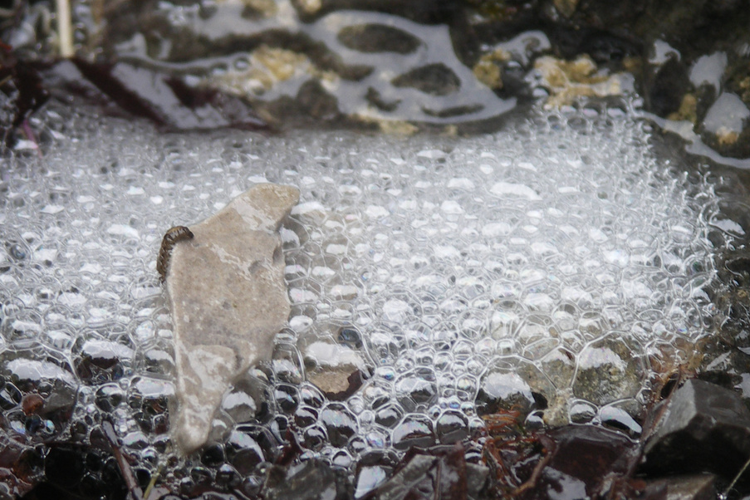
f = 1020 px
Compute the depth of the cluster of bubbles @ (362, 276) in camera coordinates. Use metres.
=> 0.238 metres
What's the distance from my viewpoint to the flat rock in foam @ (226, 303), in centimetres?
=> 21.8 centimetres
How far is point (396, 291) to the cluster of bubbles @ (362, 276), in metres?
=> 0.009 metres
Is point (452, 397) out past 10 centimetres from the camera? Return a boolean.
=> true
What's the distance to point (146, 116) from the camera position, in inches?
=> 10.8 inches
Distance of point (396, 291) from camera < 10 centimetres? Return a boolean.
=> false
